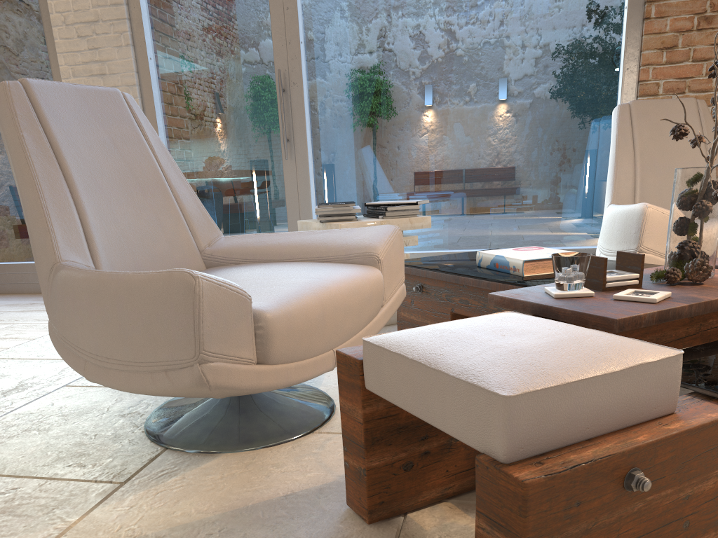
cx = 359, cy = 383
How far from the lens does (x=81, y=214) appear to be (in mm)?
1719

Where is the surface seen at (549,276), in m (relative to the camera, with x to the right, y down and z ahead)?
(0.63, -0.35, 2.02)

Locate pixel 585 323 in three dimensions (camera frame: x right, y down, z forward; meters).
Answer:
(0.48, -0.13, 1.29)

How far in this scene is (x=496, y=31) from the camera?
346cm

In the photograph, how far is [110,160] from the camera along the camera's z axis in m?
1.85

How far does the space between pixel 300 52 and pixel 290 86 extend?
19cm

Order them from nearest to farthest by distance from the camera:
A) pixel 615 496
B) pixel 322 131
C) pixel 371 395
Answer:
pixel 615 496 < pixel 371 395 < pixel 322 131

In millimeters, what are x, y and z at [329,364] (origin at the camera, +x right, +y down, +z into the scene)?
(-81, -49, 1655)

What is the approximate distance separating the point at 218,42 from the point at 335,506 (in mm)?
3531

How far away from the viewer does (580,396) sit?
842 mm

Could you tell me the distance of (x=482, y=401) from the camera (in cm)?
83

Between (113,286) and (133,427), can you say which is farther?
(133,427)

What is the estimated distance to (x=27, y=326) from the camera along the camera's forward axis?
341cm

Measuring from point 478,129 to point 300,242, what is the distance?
2119 millimetres

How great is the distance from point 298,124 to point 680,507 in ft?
11.4

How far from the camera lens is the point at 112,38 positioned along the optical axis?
3832mm

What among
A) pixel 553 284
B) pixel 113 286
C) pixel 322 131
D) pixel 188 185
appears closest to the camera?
pixel 113 286

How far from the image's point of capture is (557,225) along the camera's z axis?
3.71 metres

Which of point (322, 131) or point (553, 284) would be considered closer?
point (553, 284)

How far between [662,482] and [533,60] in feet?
10.8

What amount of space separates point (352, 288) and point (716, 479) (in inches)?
40.2

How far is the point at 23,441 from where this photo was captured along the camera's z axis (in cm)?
179

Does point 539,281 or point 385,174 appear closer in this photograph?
point 539,281
